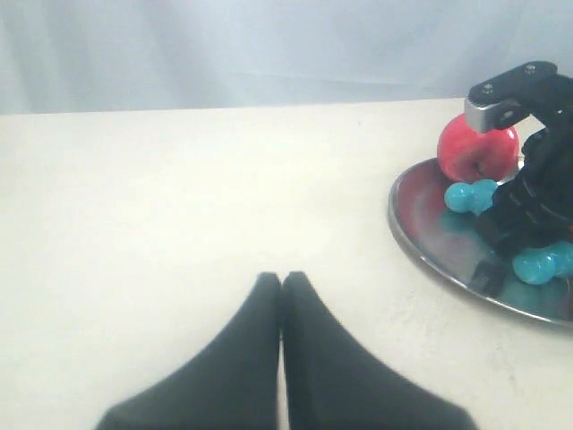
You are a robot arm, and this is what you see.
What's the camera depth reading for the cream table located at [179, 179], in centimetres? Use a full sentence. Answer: The estimated depth of the cream table located at [179, 179] from the camera is 48.4cm.
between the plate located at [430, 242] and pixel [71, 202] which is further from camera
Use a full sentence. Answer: Of the pair the plate located at [430, 242] and pixel [71, 202], the one farther out is pixel [71, 202].
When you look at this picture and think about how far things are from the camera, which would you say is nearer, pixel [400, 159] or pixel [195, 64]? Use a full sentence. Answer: Between pixel [400, 159] and pixel [195, 64], the one closer to the camera is pixel [400, 159].
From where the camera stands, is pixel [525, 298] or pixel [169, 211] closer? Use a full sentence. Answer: Comparing pixel [525, 298] and pixel [169, 211], the smaller distance from the camera belongs to pixel [525, 298].
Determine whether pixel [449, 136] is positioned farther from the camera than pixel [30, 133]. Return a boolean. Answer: false
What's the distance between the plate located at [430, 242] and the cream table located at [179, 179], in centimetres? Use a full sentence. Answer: A string stretched from the plate located at [430, 242] to the cream table located at [179, 179] would measure 26.8cm.
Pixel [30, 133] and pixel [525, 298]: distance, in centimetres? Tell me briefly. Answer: Pixel [525, 298] lies at a distance from pixel [30, 133] of about 58.7cm.
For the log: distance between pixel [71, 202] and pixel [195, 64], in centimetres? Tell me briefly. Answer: The distance separating pixel [71, 202] and pixel [195, 64] is roughly 47.8cm.
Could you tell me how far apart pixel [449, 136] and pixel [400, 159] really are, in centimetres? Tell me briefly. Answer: Pixel [400, 159] lies at a distance from pixel [449, 136] of about 9.5cm.
